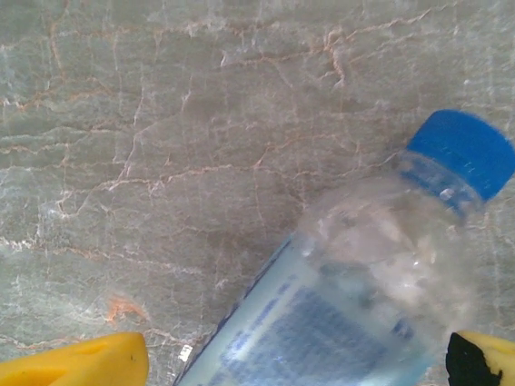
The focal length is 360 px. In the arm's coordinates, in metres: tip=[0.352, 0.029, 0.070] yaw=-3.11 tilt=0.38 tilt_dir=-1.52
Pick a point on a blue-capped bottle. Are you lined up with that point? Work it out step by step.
Blue-capped bottle: pixel (279, 362)
Spot straight below the gripper: (291, 343)
Error right in the picture ≈ -0.003 m
Error up in the picture ≈ -0.005 m
Picture right, in the arm's axes = (cos(yaw), sin(yaw)) = (cos(-3.11), sin(-3.11)) = (-1.000, -0.032)
Picture up, in the arm's axes = (-sin(yaw), cos(yaw)) = (0.032, -1.000)
Move = error right * picture right + error up * picture up = -0.003 * (-1.000, -0.032) + (-0.005) * (0.032, -1.000) = (0.003, 0.005) m
Target = tip + move = (0.352, 0.029) + (0.003, 0.005) = (0.355, 0.034) m
Distance to move = sqrt(0.003^2 + 0.005^2) = 0.006 m
Lined up (within 0.02 m)? 0.006 < 0.02, so yes
